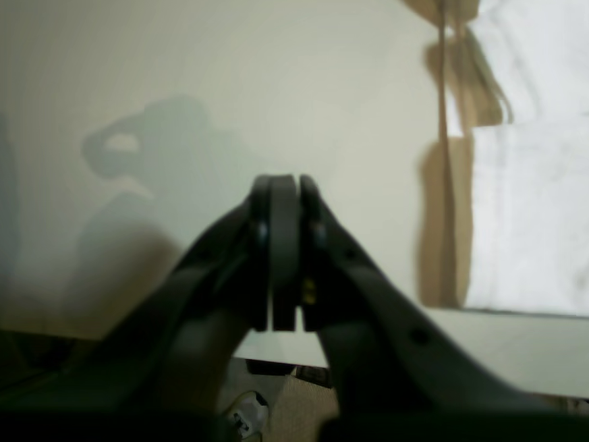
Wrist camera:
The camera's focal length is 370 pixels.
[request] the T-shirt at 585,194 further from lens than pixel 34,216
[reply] nope
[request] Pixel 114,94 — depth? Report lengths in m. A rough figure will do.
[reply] 0.25 m
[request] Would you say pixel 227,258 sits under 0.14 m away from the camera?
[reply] yep
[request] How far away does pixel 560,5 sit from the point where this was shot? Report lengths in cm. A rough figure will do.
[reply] 17 cm
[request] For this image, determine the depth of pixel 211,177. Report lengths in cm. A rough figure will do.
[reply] 22 cm
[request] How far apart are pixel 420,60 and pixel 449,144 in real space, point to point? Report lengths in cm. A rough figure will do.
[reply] 5 cm
